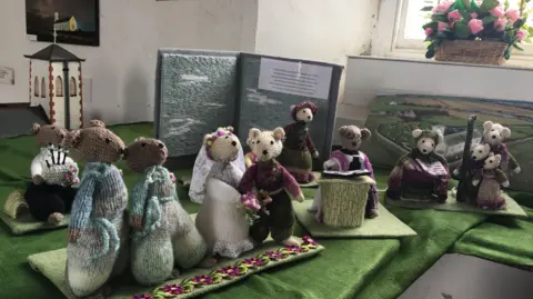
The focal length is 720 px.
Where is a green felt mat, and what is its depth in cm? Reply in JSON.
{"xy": [460, 206], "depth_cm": 137.0}
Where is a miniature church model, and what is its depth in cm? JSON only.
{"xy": [57, 85], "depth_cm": 167.8}
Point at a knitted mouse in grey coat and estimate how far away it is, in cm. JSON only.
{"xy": [159, 218], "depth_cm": 102.1}
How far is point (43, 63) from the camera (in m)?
1.675
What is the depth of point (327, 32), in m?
1.849
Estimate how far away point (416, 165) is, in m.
1.365
